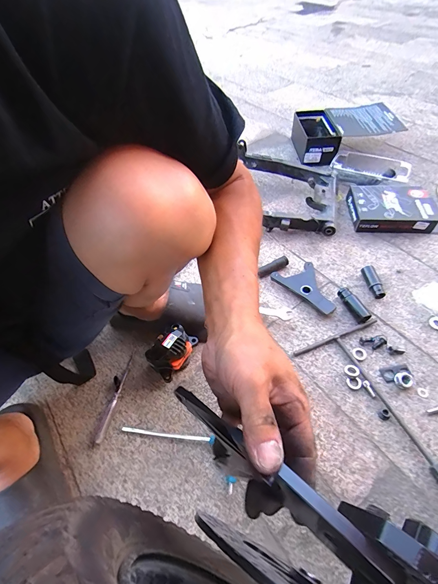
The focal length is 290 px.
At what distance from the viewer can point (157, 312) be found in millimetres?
546

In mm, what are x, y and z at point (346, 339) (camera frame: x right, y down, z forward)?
(242, 91, 558)

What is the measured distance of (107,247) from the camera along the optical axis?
0.23m

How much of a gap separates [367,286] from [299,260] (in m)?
0.15

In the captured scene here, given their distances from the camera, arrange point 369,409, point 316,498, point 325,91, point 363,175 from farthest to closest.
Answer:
point 325,91 → point 363,175 → point 369,409 → point 316,498

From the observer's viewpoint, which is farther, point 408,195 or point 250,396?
point 408,195

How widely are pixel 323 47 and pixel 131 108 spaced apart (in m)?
1.78

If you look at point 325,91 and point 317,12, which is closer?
point 325,91

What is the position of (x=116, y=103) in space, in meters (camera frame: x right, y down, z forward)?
(-0.070, -0.128, 0.199)

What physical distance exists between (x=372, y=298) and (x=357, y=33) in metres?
1.73

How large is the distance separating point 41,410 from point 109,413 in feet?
0.41

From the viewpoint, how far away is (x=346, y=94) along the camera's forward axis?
3.769 feet

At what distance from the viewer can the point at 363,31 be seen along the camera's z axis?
5.024 feet

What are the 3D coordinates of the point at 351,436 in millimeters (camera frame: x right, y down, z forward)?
(210, 230, 464)

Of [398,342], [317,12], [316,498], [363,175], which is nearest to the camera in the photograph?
[316,498]

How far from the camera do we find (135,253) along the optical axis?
0.738 ft

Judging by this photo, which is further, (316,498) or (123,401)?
(123,401)

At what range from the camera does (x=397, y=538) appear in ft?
0.49

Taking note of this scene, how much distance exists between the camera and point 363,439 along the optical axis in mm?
460

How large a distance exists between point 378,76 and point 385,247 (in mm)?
1007

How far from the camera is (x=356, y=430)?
0.47 m

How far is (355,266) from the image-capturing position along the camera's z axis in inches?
25.94

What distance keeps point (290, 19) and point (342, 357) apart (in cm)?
220.4
